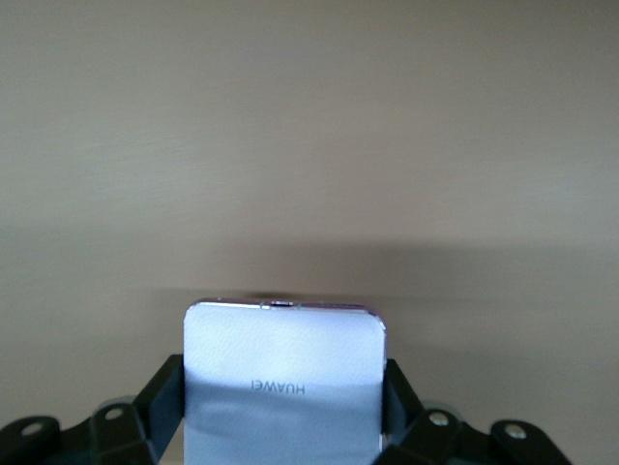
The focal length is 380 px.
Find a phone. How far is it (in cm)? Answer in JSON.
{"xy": [284, 375], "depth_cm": 13.6}
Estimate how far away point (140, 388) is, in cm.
18.9
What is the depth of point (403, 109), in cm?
18.4
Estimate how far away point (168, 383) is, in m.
0.131
